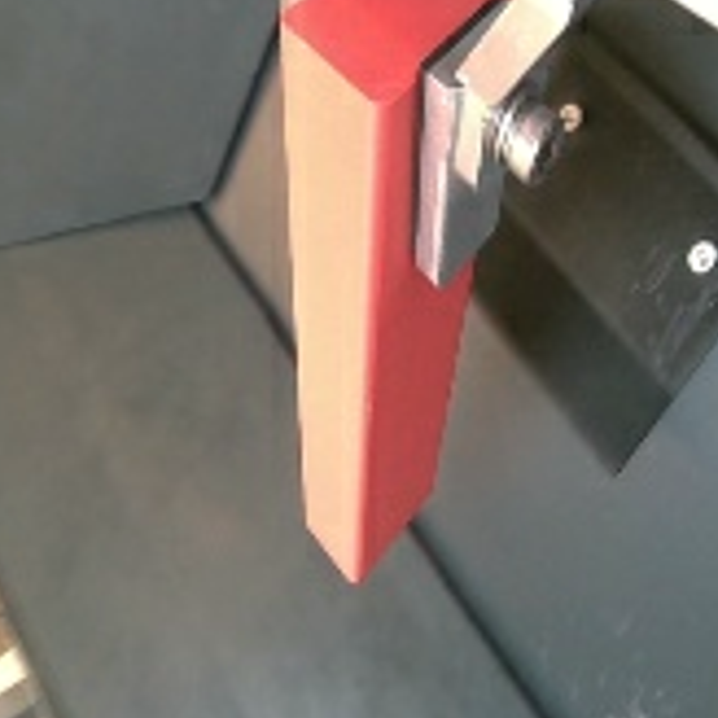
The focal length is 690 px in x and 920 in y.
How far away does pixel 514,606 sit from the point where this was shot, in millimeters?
It's 382 millimeters away.
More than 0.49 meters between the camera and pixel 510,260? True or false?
False.
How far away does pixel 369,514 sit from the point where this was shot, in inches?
About 7.8 inches from the camera.
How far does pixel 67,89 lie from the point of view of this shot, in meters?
0.428 meters, roughly.
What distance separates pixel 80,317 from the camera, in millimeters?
About 462 millimeters.
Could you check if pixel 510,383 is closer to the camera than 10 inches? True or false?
False.
